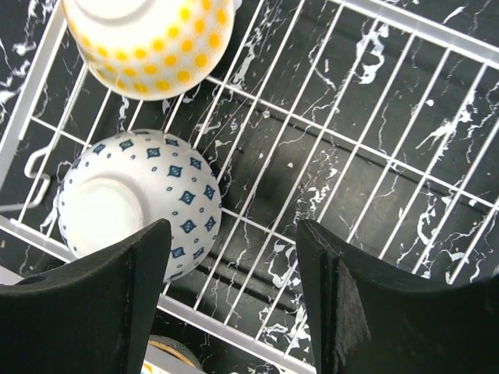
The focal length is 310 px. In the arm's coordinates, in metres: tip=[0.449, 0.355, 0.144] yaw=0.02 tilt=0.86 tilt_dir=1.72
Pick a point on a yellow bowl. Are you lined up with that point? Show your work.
Yellow bowl: at (150, 50)
Going straight down, the gripper lands at: (256, 205)
Offset right in the image ≈ -0.058 m
Offset up in the image ≈ 0.101 m
Image right, in the arm's axes = (cos(yaw), sin(yaw)) = (cos(0.02), sin(0.02)) = (1.000, 0.020)
Image up, in the arm's axes = (-sin(yaw), cos(yaw)) = (-0.020, 1.000)
Move = offset right · image right + offset up · image up = -0.058 · (1.000, 0.020) + 0.101 · (-0.020, 1.000) = (-0.060, 0.100) m
Target = tip + move = (0.449, 0.355) + (-0.060, 0.100) = (0.389, 0.455) m
Distance to move = √((-0.060)² + 0.100²) = 0.117 m
Lined up (within 0.02 m)? 0.117 ≥ 0.02, so no
